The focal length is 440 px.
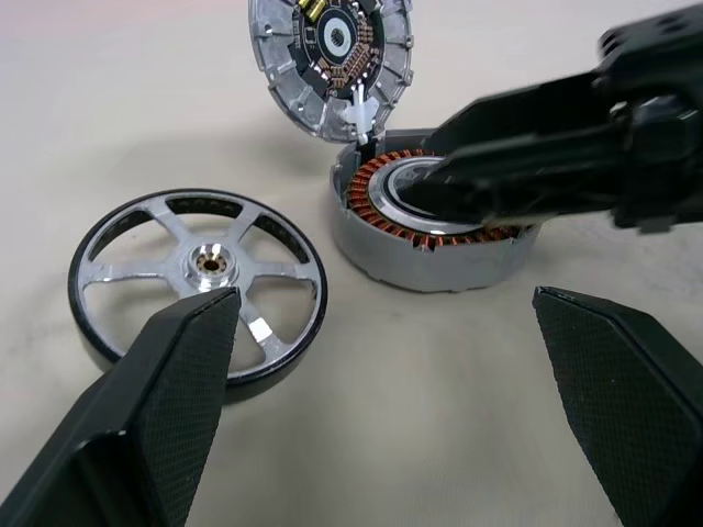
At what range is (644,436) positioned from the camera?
6.5 centimetres

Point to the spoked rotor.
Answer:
(199, 284)

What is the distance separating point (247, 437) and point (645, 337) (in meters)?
0.11

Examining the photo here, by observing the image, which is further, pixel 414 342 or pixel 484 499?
pixel 414 342

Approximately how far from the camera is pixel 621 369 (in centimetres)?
7.1

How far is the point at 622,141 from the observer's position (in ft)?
0.41

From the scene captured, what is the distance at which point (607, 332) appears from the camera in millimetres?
75

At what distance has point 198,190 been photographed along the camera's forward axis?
170mm

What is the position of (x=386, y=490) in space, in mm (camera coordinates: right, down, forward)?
(9, 63, 121)

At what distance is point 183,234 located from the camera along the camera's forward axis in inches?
6.02

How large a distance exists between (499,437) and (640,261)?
0.12m

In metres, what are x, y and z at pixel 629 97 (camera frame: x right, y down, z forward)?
(0.077, -0.047, 0.120)

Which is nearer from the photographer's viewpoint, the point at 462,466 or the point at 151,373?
the point at 151,373

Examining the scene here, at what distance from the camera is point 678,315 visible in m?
0.17

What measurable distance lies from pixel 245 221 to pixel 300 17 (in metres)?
0.09

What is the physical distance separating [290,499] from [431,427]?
0.05 meters

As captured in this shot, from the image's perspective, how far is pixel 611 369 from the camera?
0.07 meters

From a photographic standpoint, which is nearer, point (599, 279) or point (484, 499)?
point (484, 499)
